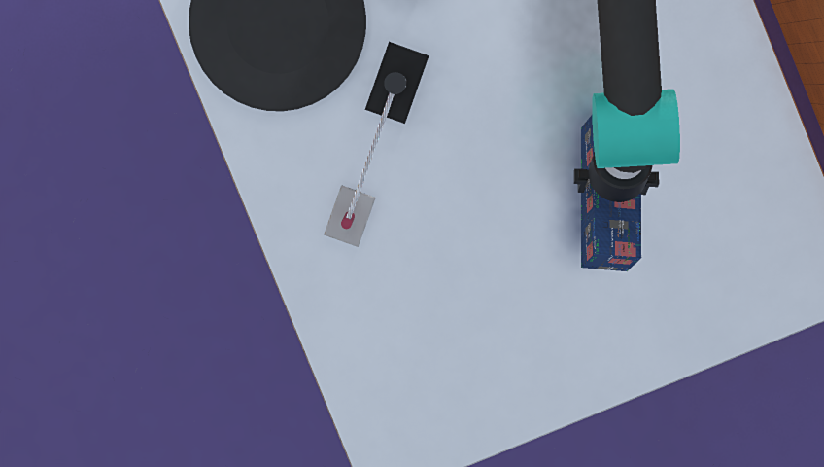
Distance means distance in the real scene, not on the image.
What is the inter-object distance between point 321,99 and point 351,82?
0.180 ft

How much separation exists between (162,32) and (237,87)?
722 millimetres

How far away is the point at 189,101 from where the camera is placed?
4603mm

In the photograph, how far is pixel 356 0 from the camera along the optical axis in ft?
12.794

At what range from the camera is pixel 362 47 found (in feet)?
12.801

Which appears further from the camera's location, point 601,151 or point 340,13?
point 340,13

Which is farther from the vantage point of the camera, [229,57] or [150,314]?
[150,314]

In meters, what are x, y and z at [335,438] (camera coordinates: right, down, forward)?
(-0.136, 0.363, 4.638)

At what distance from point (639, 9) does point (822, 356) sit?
137.6 cm

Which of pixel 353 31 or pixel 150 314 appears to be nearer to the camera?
pixel 353 31

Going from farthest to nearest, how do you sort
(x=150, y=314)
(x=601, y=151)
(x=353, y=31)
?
1. (x=150, y=314)
2. (x=353, y=31)
3. (x=601, y=151)

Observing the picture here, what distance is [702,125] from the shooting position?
3.927 meters

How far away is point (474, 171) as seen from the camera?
3931 mm

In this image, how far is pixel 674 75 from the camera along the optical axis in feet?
12.870

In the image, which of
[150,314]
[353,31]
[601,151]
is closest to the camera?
[601,151]

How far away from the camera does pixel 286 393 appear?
4633 mm

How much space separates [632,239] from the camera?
371.6cm

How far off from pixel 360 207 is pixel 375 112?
5.70 inches

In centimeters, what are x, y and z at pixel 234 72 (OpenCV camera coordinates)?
(-26.6, -24.1, 391.2)

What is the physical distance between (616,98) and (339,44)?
23.09 inches

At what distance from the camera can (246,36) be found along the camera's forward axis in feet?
12.845

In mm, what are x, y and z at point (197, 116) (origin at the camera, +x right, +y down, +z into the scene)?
(-378, -206, 4604)

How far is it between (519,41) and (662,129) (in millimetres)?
502
